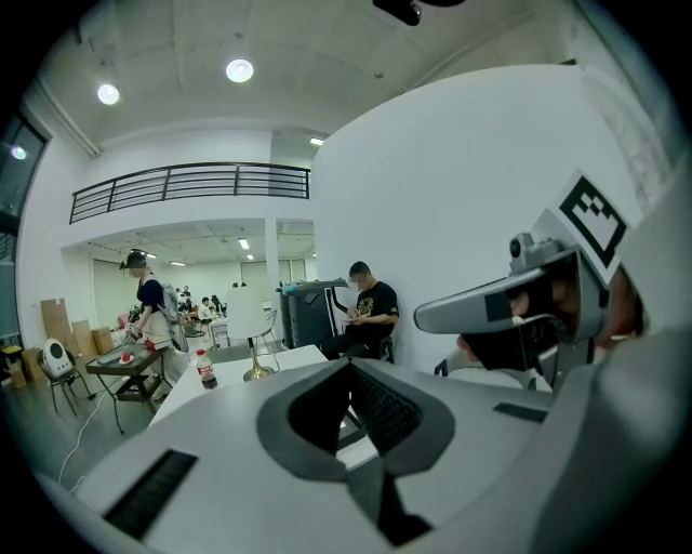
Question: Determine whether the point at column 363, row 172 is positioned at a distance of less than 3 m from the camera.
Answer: Yes.

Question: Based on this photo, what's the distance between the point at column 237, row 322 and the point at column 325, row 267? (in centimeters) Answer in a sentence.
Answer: The vector from the point at column 237, row 322 to the point at column 325, row 267 has a length of 225.4 cm.

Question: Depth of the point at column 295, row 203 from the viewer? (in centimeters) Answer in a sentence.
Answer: Looking through the camera, the point at column 295, row 203 is about 301.1 cm away.

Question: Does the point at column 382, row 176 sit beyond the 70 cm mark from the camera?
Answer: Yes.

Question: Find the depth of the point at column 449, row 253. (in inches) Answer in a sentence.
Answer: The range from the camera to the point at column 449, row 253 is 40.0 in.

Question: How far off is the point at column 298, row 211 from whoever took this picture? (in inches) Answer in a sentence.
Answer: Along the camera's viewing axis, the point at column 298, row 211 is 119.5 in out.

